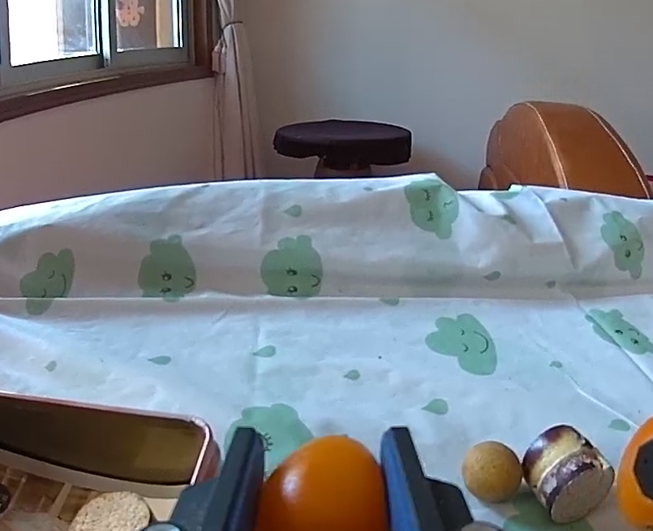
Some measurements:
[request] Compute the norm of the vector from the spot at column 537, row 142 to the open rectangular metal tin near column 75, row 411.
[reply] 1454 millimetres
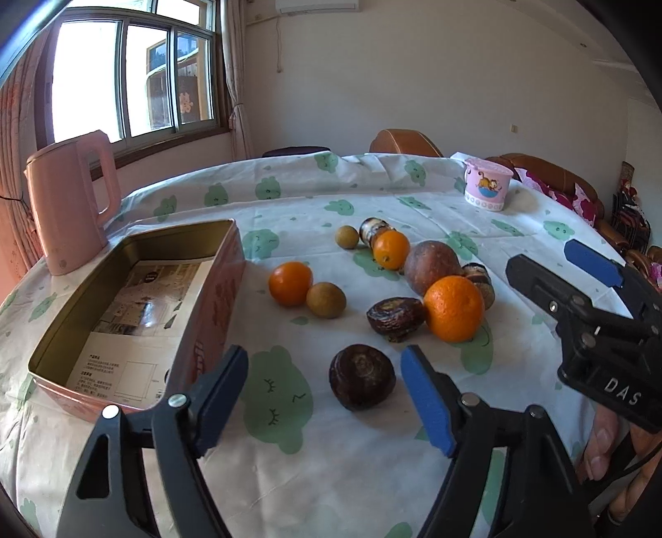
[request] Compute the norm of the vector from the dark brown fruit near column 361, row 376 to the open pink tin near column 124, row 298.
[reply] 248 millimetres
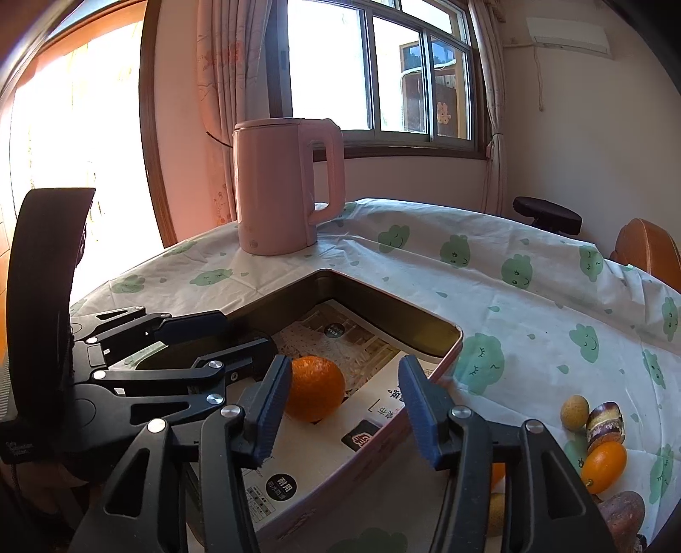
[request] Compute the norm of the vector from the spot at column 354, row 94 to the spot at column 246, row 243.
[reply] 1260 millimetres
